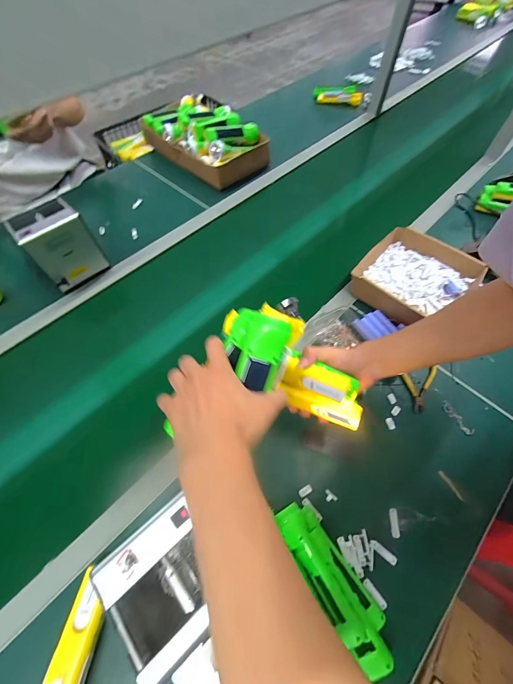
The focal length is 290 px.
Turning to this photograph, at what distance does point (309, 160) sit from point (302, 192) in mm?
99

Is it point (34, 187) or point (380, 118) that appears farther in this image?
point (380, 118)

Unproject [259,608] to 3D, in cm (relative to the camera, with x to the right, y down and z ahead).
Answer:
(0.1, 12.8, 14.5)

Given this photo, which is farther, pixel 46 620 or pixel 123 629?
pixel 46 620

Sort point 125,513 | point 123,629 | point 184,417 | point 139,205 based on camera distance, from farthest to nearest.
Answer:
point 139,205 → point 125,513 → point 123,629 → point 184,417

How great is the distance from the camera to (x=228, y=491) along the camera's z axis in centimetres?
19.9

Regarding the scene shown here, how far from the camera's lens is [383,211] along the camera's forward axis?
1548 mm

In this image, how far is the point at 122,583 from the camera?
31.1 cm

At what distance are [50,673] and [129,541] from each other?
19.7 centimetres

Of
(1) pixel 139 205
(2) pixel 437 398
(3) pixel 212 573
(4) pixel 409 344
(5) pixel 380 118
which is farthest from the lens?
(5) pixel 380 118

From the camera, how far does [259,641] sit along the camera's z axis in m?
0.134

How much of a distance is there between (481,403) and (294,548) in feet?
1.438

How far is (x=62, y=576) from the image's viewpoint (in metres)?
0.431

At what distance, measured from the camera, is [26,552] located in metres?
0.603

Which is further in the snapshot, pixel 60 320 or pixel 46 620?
pixel 60 320

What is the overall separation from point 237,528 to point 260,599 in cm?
3.7

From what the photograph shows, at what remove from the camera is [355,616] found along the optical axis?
380mm

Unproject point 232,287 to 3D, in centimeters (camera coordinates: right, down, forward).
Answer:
(-8.9, -21.1, 108.8)

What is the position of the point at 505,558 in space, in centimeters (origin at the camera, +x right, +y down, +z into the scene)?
(63.3, 54.6, 75.3)

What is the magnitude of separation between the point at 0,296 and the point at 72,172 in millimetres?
577

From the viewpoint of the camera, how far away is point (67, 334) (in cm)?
69.3

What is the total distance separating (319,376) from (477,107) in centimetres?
242.4

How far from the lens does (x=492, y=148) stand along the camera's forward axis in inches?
37.50
